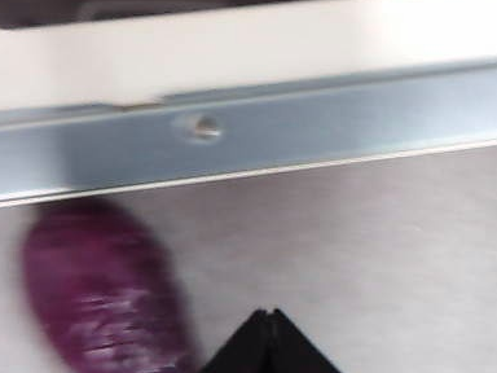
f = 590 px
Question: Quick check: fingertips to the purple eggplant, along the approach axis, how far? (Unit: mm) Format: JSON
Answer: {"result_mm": 51}

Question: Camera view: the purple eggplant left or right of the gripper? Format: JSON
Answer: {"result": "left"}

